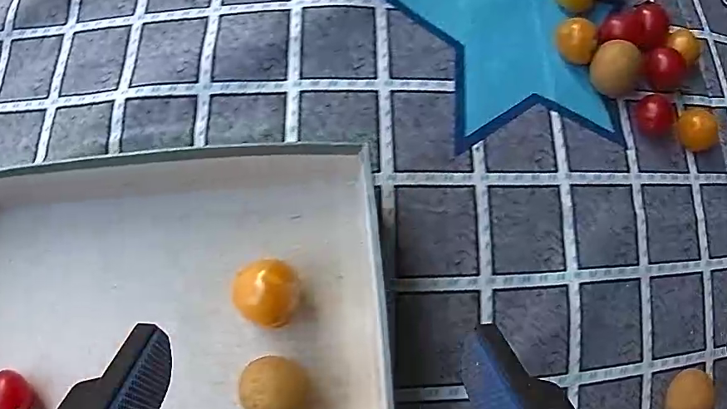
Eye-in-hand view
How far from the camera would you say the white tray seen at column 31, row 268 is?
The white tray seen at column 31, row 268 appears at a camera distance of 20.2 cm.
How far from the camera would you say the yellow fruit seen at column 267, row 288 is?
The yellow fruit seen at column 267, row 288 appears at a camera distance of 17.8 cm.
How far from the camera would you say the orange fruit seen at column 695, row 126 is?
The orange fruit seen at column 695, row 126 appears at a camera distance of 20.0 cm.
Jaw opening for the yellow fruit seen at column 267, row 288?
The yellow fruit seen at column 267, row 288 is approximately 2.4 cm in width.
